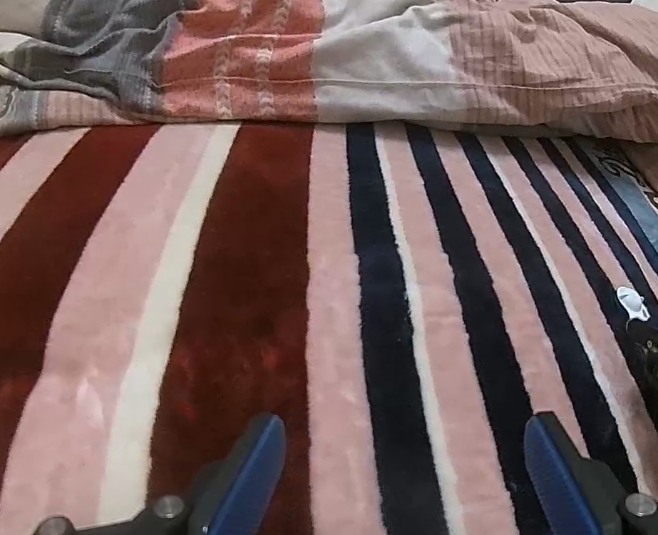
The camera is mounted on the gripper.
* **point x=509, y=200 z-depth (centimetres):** 40
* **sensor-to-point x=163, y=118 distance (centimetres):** 39
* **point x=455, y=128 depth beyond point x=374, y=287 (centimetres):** 21
